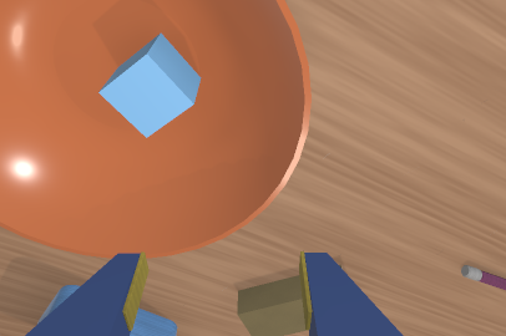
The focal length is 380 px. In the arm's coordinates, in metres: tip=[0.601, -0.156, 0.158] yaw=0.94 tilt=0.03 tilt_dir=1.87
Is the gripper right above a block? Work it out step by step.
Block: at (152, 86)
Where the gripper would land: (235, 88)
Error right in the picture ≈ -0.039 m
Error up in the picture ≈ 0.013 m
Picture right, in the arm's axes = (cos(yaw), sin(yaw)) = (cos(0.94), sin(0.94)) = (0.590, 0.808)
Picture up, in the arm's axes = (-sin(yaw), cos(yaw)) = (-0.808, 0.590)
Move = error right × picture right + error up × picture up = -0.039 × (0.590, 0.808) + 0.013 × (-0.808, 0.590) = (-0.034, -0.024) m
New position = tip + move = (0.601, -0.156) + (-0.034, -0.024) = (0.567, -0.180) m
Length of the move = √((-0.034)² + (-0.024)²) = 0.042 m
Lined up (within 0.02 m)? 0.042 ≥ 0.02, so no
